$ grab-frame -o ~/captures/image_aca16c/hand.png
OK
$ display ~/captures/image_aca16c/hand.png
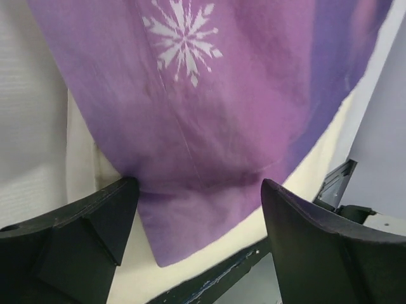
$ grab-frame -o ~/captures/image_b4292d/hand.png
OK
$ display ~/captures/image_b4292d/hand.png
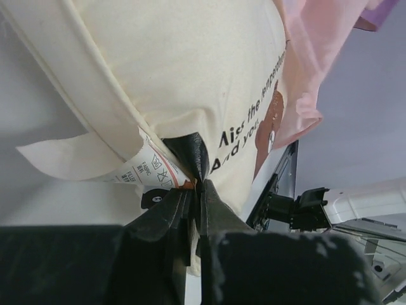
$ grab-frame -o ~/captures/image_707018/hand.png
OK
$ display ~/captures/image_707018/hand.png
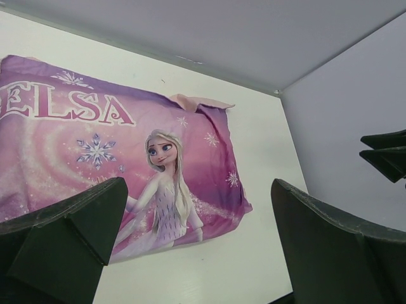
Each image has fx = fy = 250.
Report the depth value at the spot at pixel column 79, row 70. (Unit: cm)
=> 56.0cm
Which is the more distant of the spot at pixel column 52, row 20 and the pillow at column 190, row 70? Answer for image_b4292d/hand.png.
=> the pillow at column 190, row 70
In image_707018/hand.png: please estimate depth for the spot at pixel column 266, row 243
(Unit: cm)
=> 71.8cm
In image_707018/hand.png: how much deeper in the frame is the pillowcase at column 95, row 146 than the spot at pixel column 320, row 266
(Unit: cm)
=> 33.8cm
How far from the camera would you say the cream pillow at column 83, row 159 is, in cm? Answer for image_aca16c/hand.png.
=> 13.5cm
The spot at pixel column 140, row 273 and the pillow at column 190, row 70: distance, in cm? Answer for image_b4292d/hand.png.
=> 11.2cm
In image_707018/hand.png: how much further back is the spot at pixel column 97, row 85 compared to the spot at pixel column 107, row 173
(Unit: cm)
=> 14.2cm
